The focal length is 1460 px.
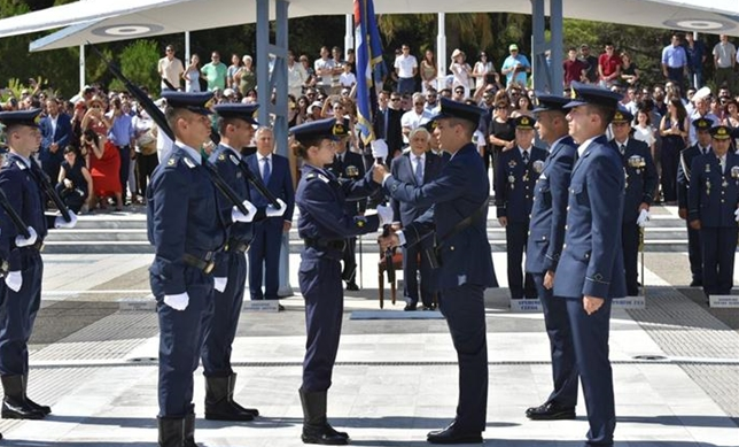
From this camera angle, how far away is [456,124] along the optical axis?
939 centimetres

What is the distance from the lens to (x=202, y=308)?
8656 mm

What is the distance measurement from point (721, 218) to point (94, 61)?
3011 centimetres

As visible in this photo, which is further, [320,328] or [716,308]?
[716,308]

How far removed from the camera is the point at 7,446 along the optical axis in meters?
9.30

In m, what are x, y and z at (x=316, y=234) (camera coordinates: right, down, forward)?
(-0.35, 0.07, 9.46)

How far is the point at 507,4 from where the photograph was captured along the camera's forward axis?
1733cm

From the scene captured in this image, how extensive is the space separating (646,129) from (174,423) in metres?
17.7

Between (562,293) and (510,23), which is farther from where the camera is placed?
(510,23)

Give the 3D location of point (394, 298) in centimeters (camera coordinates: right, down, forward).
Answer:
(27, 81, 1582)

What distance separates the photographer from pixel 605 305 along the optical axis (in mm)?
8539

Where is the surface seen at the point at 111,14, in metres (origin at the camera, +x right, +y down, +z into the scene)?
(-2.76, -2.24, 15.69)

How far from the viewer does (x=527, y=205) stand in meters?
16.2

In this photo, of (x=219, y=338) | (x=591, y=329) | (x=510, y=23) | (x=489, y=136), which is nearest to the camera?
(x=591, y=329)

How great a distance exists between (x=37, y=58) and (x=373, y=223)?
114 ft

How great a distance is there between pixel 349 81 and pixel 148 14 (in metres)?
13.3

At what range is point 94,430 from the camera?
31.9 feet

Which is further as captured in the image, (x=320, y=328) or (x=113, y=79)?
(x=113, y=79)

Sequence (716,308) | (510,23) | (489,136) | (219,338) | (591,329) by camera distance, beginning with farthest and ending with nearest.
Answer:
(510,23), (489,136), (716,308), (219,338), (591,329)

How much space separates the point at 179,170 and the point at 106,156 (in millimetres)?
17001

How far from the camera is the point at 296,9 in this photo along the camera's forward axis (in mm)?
17781

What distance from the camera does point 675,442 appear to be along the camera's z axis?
9.10 m

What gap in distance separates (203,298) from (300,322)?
6352 millimetres
